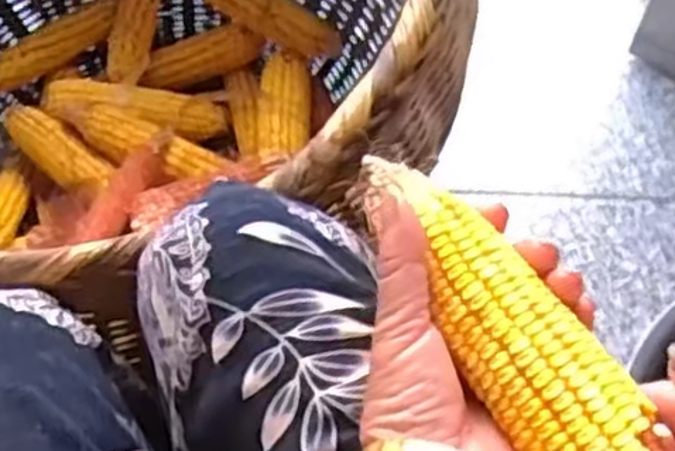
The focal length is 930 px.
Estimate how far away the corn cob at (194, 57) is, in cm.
89.5
